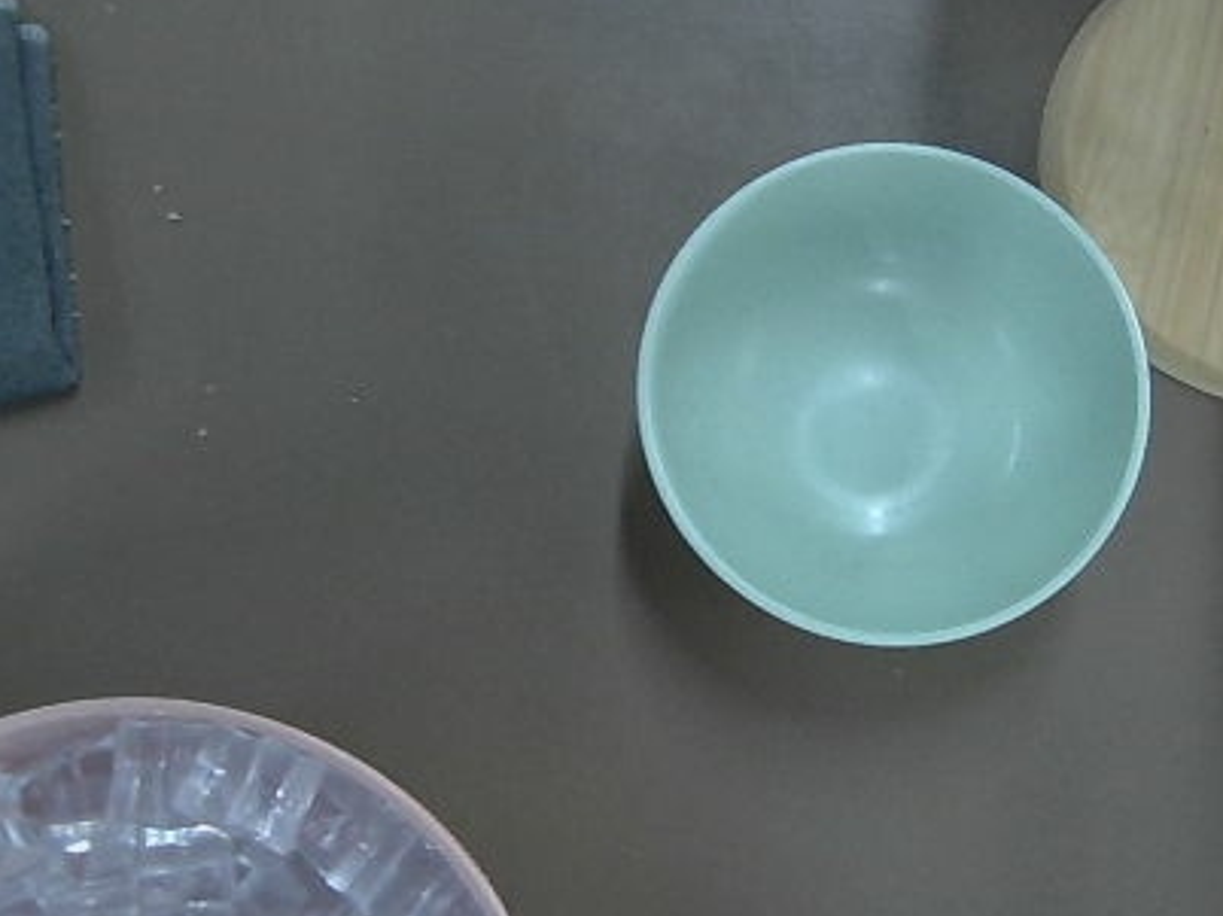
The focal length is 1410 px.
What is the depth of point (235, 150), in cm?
43.7
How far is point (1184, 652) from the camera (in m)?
0.416
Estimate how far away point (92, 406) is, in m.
0.425
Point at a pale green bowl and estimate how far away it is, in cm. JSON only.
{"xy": [895, 381], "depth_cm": 41.8}
